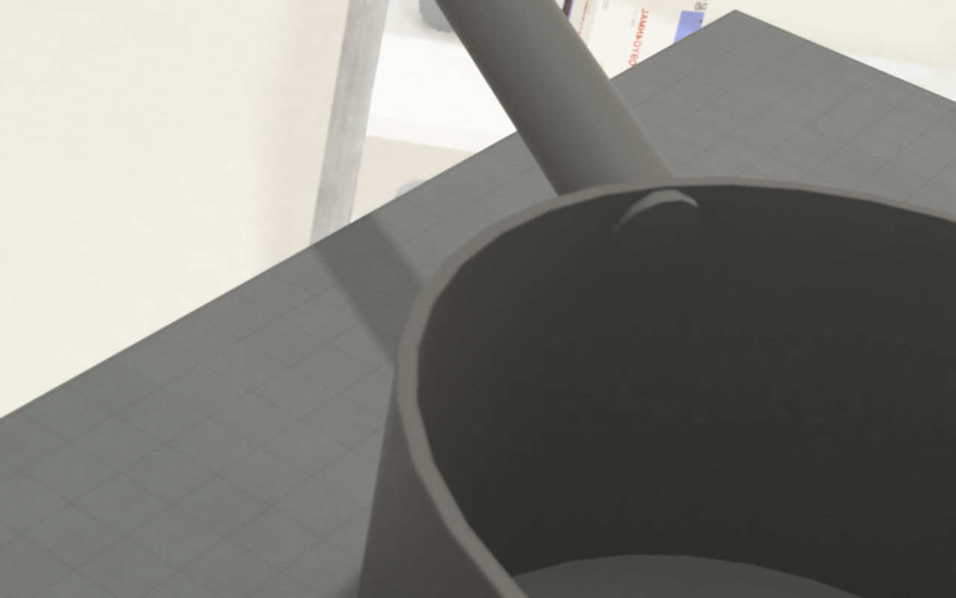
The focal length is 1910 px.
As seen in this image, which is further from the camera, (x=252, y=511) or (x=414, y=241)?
(x=414, y=241)

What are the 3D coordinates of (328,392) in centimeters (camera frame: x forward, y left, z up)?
(44.9, 3.5, -2.2)

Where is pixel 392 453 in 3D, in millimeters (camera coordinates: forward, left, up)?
(289, 13, -23)

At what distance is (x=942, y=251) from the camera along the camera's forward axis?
37.5cm

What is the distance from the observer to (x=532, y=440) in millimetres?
378

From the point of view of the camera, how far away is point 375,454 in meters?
0.43

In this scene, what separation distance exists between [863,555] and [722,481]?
0.04 metres

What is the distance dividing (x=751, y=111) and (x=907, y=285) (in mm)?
253

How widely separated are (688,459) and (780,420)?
0.068ft

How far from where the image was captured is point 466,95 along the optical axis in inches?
59.66

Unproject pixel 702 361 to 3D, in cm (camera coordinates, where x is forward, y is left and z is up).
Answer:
(38.8, -4.6, -1.3)

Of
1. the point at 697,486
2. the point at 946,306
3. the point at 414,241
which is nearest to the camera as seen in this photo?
the point at 946,306

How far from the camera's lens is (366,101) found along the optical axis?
4.731 feet

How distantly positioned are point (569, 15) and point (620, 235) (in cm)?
123.6

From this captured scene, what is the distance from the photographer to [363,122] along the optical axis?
1452mm

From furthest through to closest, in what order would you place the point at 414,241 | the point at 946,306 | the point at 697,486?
the point at 414,241 > the point at 697,486 > the point at 946,306

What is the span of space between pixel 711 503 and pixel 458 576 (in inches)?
6.11

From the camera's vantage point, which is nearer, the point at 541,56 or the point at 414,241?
the point at 541,56

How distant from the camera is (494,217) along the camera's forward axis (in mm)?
534

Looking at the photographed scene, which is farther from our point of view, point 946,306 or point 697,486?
point 697,486

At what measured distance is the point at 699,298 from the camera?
38.0 cm

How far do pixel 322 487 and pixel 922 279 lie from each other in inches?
5.36

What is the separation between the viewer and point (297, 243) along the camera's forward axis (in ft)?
7.42
